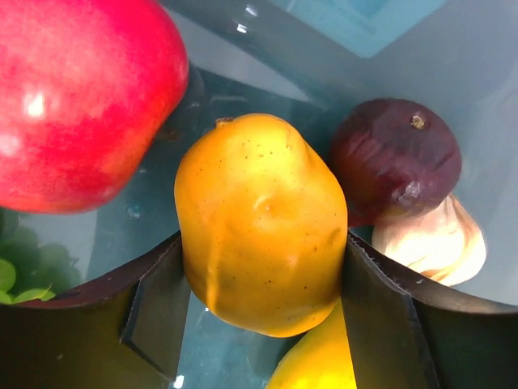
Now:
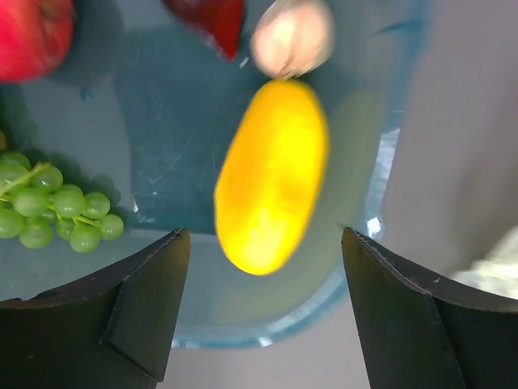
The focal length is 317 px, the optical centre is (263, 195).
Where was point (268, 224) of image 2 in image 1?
out of view
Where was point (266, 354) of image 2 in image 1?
out of view
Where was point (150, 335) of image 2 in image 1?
on the gripper
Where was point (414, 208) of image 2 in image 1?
out of view
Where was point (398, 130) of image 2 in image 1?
hidden
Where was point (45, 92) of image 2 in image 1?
hidden
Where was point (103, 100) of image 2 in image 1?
[154, 223]
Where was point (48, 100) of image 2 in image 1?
hidden
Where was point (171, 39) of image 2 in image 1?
hidden
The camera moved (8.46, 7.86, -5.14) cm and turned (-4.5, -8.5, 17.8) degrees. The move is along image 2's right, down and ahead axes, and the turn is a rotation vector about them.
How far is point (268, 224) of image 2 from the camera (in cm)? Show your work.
In image 1: out of view, so can't triangulate
Depth by eye ≈ 18.0 cm
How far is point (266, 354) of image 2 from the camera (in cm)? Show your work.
In image 1: out of view, so can't triangulate
Depth by eye ≈ 28.3 cm
